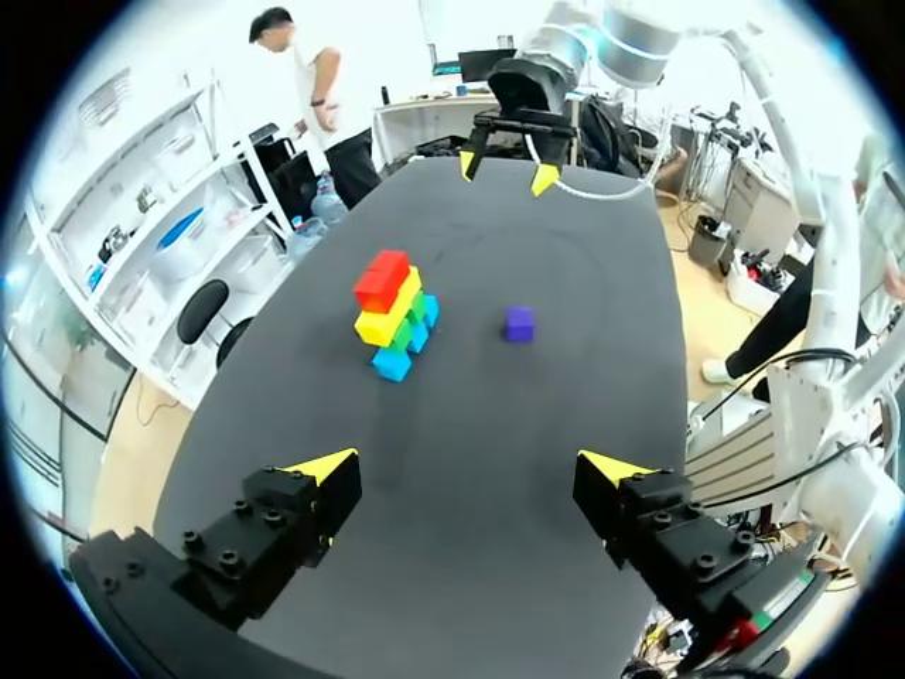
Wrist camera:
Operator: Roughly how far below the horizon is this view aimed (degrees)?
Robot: 53°
